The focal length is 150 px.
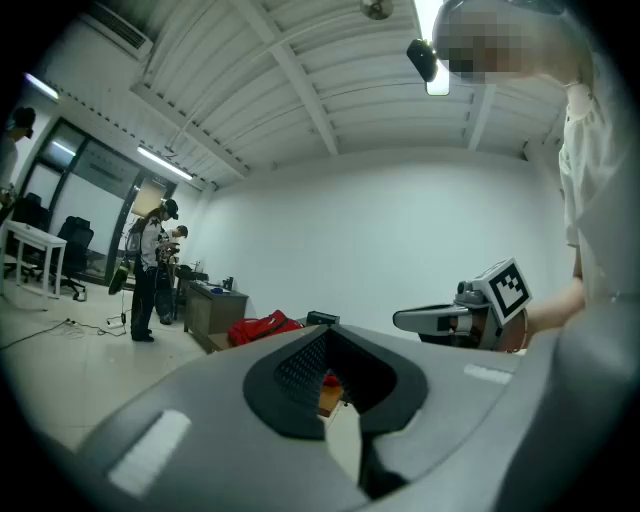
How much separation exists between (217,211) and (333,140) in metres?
2.37

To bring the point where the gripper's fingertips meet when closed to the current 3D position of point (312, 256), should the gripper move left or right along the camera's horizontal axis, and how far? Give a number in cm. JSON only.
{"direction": "left", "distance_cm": 11.4}

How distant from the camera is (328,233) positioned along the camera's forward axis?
5.064 feet

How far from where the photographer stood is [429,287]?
1112mm

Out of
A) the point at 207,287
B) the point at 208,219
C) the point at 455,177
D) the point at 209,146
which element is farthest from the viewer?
the point at 208,219

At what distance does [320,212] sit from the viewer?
1.64 m

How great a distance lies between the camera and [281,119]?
143.0cm

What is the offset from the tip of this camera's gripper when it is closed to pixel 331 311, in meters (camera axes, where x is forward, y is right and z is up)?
(1.244, 0.073, -0.472)

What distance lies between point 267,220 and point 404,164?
1.80 m

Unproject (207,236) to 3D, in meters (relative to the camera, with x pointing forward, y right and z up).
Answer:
(2.395, -2.138, 0.348)

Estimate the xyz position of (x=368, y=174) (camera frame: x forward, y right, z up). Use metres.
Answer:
(1.543, 0.514, 0.911)

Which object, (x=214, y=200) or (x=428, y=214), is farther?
(x=214, y=200)

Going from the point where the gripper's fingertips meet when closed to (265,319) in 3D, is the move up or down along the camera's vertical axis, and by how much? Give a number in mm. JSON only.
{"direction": "down", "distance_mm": 267}

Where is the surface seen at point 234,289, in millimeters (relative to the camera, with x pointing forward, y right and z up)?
(1836, -1186, -462)

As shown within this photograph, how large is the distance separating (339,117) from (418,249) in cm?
165.7

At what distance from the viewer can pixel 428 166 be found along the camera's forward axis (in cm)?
132.0

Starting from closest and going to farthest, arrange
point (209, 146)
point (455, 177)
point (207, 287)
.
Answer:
1. point (455, 177)
2. point (207, 287)
3. point (209, 146)

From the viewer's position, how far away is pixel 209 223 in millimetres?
2480

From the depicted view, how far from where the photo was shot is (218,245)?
219.2 cm

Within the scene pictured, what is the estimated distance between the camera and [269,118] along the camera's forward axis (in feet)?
4.62

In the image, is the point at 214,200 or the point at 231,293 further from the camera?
the point at 214,200

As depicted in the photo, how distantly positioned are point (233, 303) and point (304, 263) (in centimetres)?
95.3

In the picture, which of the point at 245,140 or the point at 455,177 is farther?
the point at 245,140

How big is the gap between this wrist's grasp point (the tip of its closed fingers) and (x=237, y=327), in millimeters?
666

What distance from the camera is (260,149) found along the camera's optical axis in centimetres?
192.2

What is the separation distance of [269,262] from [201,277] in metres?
1.36

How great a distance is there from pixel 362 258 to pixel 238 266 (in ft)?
5.30
